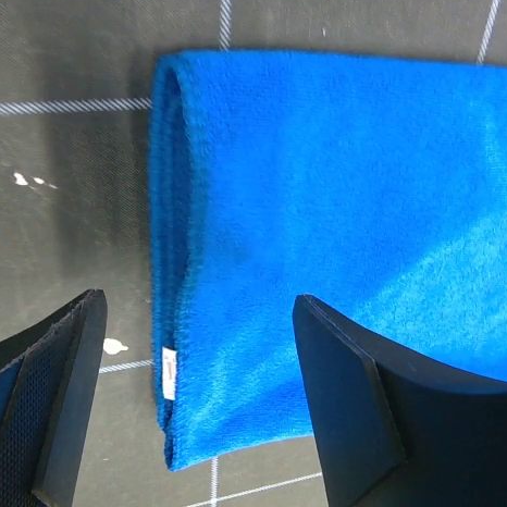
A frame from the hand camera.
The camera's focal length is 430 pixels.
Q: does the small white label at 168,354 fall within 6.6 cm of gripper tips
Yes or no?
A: yes
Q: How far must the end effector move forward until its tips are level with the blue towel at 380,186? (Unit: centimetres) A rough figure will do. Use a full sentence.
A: The blue towel at 380,186 lies ahead of the gripper tips, along the gripper axis, by 4 cm.
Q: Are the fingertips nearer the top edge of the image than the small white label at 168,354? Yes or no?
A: Yes.
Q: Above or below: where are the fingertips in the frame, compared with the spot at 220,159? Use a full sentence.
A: The fingertips appear below the spot at 220,159 in the frame.
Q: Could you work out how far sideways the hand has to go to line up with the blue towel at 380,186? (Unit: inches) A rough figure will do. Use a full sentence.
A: Taken left-right from the claw, the blue towel at 380,186 is located 3 in right.
